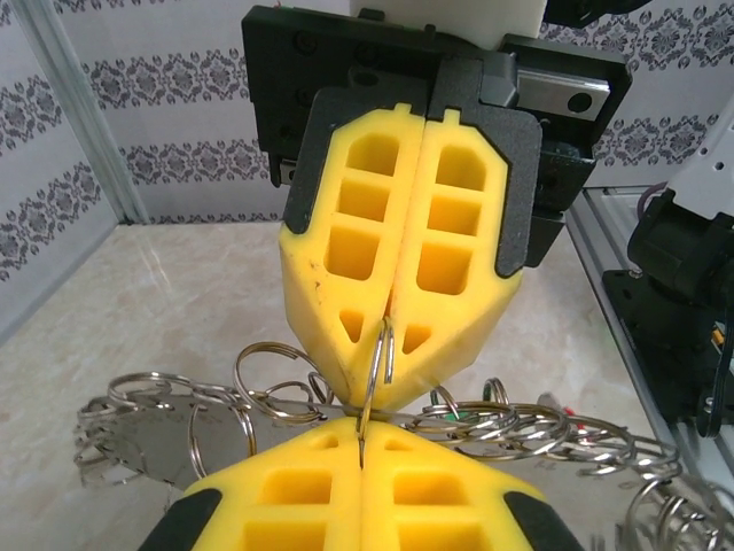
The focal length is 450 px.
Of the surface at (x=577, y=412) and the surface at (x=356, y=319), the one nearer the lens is the surface at (x=356, y=319).
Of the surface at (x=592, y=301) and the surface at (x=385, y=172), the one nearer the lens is the surface at (x=385, y=172).
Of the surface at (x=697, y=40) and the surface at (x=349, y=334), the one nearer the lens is the surface at (x=349, y=334).
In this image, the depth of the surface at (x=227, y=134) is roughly 71.7 cm.
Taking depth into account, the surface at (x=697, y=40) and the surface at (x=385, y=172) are 67.2 cm apart.
